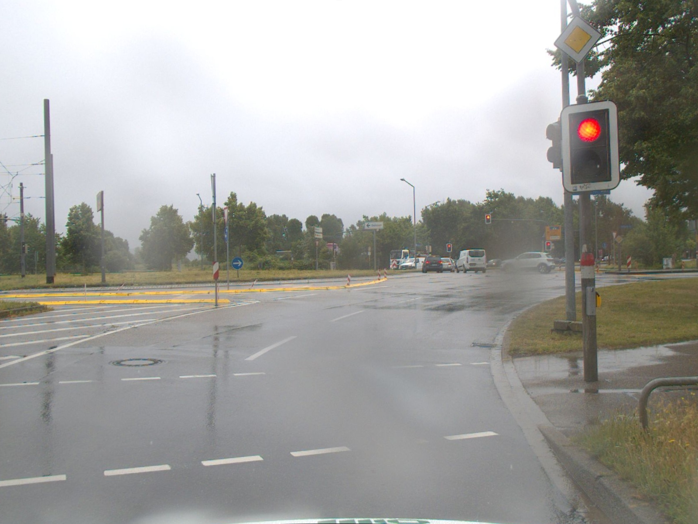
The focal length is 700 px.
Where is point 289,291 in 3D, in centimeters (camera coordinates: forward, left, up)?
(2809, 236, -111)

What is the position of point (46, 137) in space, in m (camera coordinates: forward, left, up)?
(33.97, 14.74, 5.77)

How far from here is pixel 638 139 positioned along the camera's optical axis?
55.3 feet

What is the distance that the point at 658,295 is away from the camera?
74.4 ft

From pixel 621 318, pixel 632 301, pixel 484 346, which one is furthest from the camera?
pixel 632 301

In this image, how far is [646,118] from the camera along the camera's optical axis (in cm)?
1579

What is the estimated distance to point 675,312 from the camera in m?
17.2

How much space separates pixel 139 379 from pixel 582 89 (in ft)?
20.8

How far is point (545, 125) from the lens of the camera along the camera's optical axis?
28.8 feet

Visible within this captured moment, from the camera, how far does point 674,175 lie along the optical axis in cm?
2328

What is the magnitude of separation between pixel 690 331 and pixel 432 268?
187ft

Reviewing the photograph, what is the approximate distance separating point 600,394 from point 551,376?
96cm

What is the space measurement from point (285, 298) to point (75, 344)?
38.1ft

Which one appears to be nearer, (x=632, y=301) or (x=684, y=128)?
(x=684, y=128)

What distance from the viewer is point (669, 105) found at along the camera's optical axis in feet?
57.3

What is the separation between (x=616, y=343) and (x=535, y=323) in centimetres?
270

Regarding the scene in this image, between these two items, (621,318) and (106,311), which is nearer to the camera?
(621,318)

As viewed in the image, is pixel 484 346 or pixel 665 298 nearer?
pixel 484 346

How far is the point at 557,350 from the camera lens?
433 inches

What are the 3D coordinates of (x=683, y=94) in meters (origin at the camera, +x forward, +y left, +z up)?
(15.95, -7.52, 3.58)

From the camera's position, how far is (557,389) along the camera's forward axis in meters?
8.11

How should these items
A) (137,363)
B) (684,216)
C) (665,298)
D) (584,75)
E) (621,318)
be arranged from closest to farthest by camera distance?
(584,75)
(137,363)
(621,318)
(665,298)
(684,216)

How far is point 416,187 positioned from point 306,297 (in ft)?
74.9
